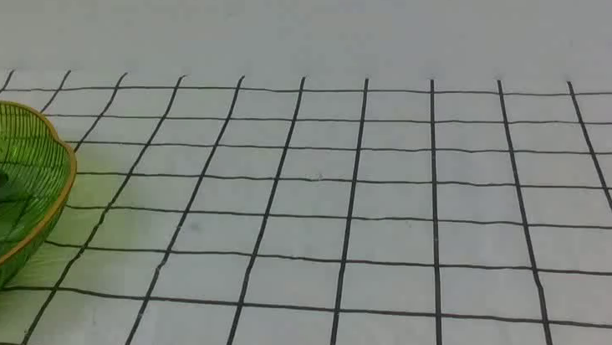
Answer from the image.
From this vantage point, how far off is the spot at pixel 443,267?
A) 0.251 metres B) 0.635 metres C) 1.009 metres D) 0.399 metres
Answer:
D
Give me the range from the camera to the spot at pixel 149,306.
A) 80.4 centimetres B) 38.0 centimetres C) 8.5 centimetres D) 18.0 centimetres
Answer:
B
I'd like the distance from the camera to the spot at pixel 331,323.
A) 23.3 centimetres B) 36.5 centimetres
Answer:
B
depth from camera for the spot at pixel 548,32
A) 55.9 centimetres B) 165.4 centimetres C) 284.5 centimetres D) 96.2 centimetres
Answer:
A
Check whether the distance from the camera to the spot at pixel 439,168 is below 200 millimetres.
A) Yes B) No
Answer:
B
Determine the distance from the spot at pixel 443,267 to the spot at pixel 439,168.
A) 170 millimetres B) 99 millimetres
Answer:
B
